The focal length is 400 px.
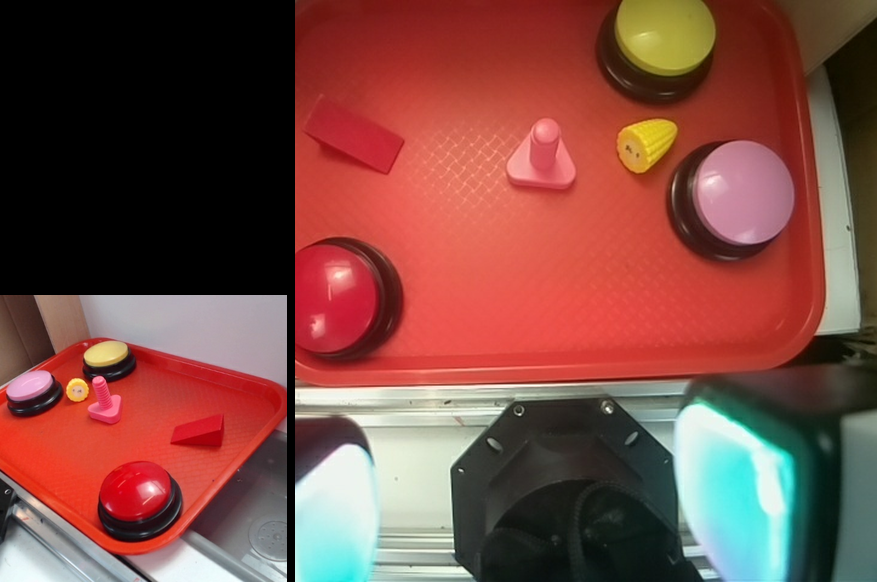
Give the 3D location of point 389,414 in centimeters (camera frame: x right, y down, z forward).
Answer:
(-13.9, 8.8, 26.7)

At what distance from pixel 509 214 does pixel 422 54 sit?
0.142 metres

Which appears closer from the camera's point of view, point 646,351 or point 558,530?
point 558,530

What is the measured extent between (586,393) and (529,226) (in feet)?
0.419

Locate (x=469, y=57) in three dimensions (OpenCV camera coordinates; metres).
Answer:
(-0.086, -0.179, 0.293)

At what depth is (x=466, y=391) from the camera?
27.8 cm

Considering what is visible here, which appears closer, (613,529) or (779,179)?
(613,529)

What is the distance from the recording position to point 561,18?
305 mm

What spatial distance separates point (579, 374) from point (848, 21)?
316mm

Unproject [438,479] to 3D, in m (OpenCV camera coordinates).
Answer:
(-0.105, 0.137, 0.274)

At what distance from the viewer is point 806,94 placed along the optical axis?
32.6cm

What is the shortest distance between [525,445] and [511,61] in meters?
0.281

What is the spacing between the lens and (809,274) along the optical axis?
313 mm

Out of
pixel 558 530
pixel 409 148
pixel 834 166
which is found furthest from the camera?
pixel 834 166

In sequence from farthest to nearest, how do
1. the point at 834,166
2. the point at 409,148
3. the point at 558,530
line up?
the point at 834,166 > the point at 409,148 > the point at 558,530

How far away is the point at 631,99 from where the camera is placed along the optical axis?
12.18 inches

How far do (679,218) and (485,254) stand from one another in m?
0.143

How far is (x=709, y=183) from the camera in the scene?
28.3 cm

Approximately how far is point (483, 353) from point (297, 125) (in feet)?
0.736

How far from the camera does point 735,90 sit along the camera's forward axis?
32.4 centimetres

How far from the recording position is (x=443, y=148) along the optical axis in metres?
0.286

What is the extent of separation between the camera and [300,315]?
0.233 metres

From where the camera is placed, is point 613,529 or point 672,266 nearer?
point 613,529
